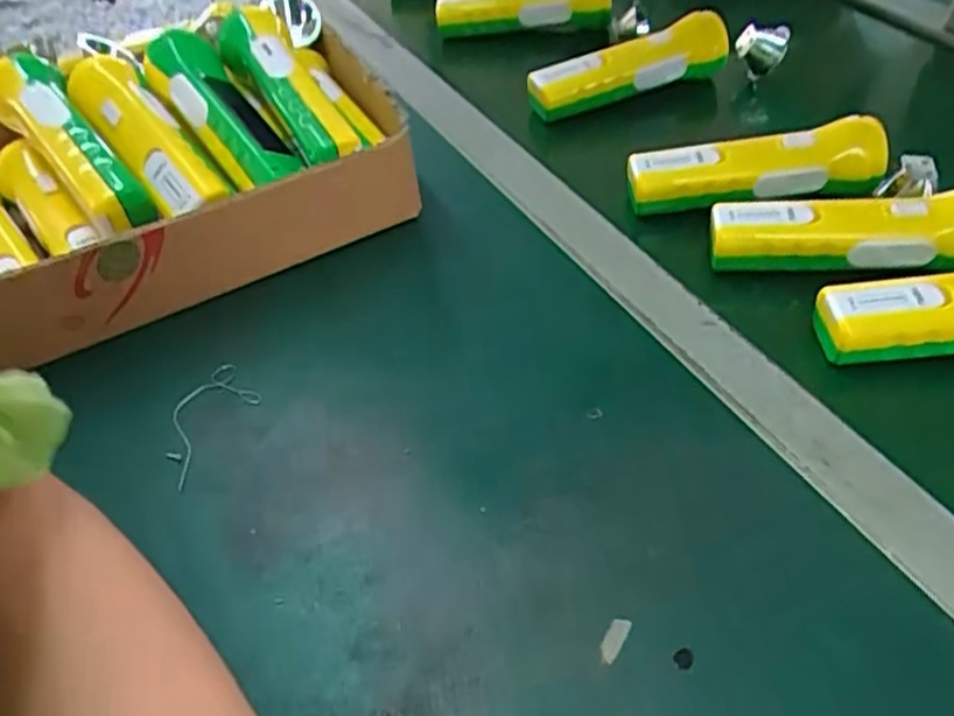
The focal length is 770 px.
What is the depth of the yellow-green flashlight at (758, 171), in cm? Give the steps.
Edge pixels: (627, 178), (888, 151)
Physical size ≈ 18.5 cm
Apparent size = √((888 − 627)² + (178 − 151)²) = 262 px
Distance = focal length × physical size ÷ apparent size = 770 × 18.5 ÷ 262 = 54.4 cm
